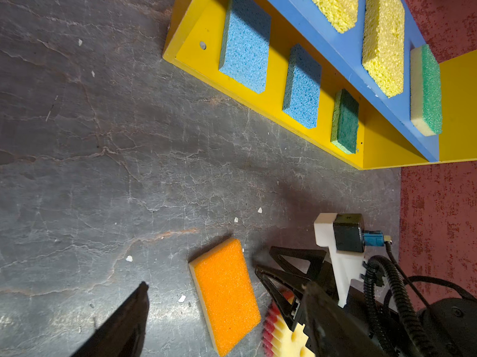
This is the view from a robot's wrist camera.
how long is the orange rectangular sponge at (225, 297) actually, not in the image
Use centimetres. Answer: ~12.2cm
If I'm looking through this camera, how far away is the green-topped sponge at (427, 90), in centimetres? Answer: ~30.2cm
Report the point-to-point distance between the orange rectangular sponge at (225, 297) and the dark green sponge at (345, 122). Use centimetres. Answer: ~39.3cm
